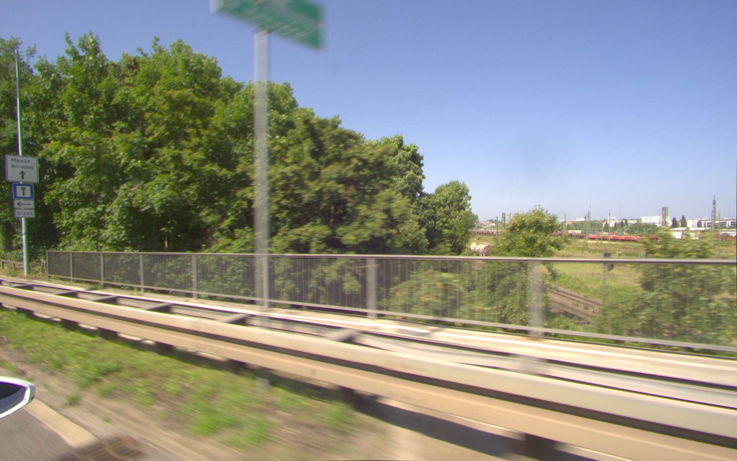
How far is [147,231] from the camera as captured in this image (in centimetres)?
1247

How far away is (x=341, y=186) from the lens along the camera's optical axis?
12.9 meters

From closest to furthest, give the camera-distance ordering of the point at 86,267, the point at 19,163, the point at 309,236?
the point at 309,236
the point at 86,267
the point at 19,163

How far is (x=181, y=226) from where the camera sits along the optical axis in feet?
43.9

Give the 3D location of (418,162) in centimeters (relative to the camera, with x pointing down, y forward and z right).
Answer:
(-928, 4851, 634)

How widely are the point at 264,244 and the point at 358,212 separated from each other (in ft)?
28.1

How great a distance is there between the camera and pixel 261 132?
318 cm

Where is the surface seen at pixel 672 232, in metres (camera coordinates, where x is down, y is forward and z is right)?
(-0.23, 16.30, 13.13)

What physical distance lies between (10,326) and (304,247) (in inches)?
263

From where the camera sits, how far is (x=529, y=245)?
30.1 m

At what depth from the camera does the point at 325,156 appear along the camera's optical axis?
12.7 m

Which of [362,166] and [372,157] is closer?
[372,157]

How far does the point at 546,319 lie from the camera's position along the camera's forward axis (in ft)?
94.8

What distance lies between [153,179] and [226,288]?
4706 millimetres

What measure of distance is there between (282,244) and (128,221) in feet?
17.9

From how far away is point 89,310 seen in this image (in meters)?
4.52

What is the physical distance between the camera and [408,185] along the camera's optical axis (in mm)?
44820

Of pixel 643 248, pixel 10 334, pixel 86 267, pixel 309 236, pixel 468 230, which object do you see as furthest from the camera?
pixel 468 230

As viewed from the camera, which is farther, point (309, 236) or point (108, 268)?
point (108, 268)

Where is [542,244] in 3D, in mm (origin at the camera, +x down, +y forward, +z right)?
(517, 30076, 13867)

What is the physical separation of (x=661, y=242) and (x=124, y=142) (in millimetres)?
19910

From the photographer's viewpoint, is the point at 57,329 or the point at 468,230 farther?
the point at 468,230

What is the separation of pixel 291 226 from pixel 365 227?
2.60 m
